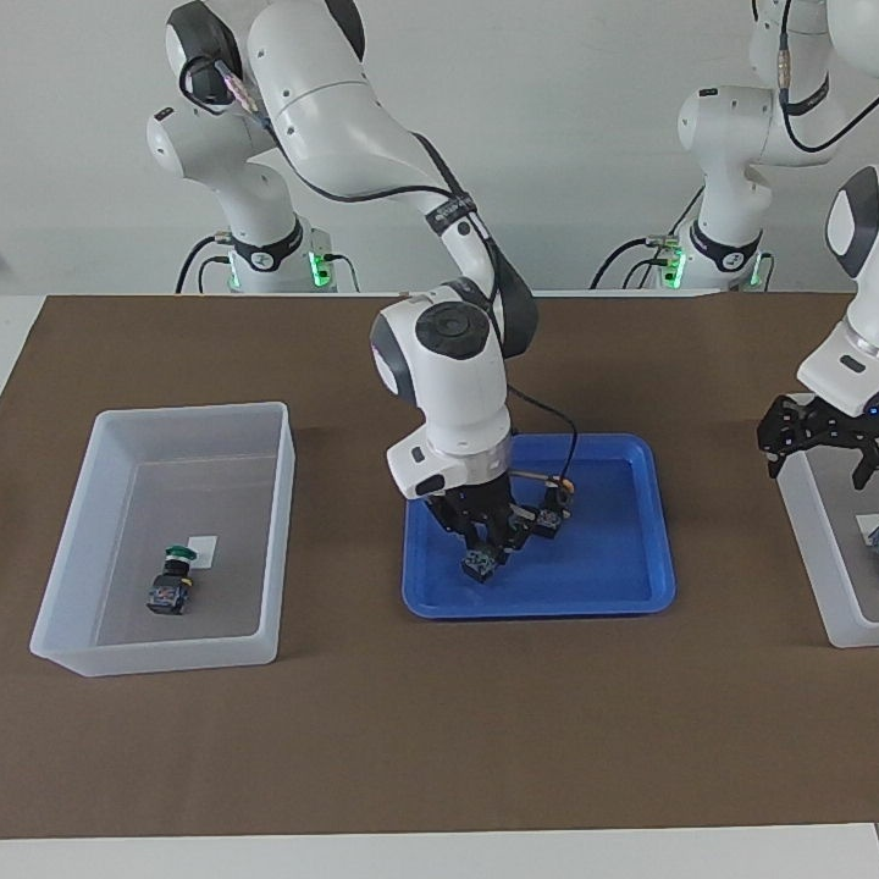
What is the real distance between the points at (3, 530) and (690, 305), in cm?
105.1
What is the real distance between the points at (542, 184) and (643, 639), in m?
1.260
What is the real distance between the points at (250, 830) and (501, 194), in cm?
148.8
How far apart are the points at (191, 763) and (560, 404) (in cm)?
65.9
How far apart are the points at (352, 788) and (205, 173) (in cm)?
86.2
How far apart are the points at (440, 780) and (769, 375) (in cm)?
74.7
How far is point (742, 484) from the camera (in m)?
1.038
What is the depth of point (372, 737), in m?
0.829
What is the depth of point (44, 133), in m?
1.644
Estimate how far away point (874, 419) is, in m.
0.697
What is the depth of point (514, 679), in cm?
87.2
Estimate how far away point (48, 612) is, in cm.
81.4
